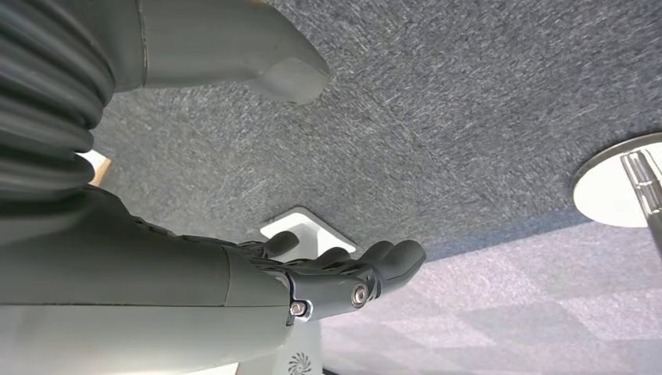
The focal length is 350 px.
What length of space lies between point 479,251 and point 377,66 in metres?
0.821

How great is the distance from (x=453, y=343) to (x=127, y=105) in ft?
6.705

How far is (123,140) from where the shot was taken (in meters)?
1.364

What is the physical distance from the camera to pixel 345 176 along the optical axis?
3.846 ft

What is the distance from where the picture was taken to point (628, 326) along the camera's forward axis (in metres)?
1.456

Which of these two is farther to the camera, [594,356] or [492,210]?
[594,356]

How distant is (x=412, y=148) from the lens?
1.012 metres

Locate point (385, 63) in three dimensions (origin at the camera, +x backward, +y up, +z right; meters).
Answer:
(-0.844, 0.295, 0.131)

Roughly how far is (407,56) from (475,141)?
1.001 feet

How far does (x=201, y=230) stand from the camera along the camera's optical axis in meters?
1.748

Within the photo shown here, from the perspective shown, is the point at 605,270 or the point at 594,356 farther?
the point at 594,356

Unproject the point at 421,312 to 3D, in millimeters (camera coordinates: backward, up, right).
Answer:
(-1822, -666, 472)

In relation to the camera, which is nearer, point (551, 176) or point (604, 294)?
point (551, 176)

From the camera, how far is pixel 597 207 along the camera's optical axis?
949mm

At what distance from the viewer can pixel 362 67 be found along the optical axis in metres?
0.866

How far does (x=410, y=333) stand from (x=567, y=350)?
0.800 metres

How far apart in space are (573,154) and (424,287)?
923mm

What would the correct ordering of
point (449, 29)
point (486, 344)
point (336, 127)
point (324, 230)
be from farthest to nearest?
point (486, 344) > point (324, 230) > point (336, 127) > point (449, 29)

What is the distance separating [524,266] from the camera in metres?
1.294

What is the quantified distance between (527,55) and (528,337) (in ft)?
5.136

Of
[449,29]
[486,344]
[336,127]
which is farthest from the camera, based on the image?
[486,344]

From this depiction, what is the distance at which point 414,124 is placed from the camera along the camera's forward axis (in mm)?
949

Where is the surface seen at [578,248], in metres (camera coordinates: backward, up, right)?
(-1.150, -0.208, 0.821)
